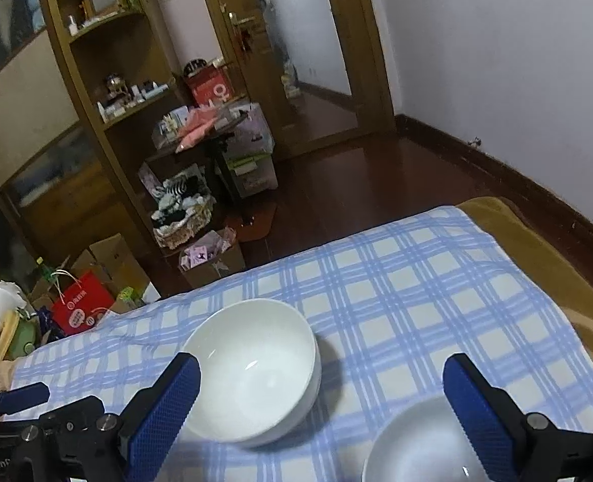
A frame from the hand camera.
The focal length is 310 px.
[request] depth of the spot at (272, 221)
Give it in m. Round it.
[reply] Around 1.4 m.
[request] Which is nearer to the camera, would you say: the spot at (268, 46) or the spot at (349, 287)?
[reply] The spot at (349, 287).
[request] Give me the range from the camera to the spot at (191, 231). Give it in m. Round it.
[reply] Around 1.2 m.
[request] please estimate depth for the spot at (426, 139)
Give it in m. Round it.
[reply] Around 1.7 m.
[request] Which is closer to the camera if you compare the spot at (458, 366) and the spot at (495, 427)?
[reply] The spot at (495, 427).
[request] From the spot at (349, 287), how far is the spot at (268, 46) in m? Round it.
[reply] Around 1.7 m.
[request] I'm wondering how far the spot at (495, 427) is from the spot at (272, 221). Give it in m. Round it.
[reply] Around 1.3 m.
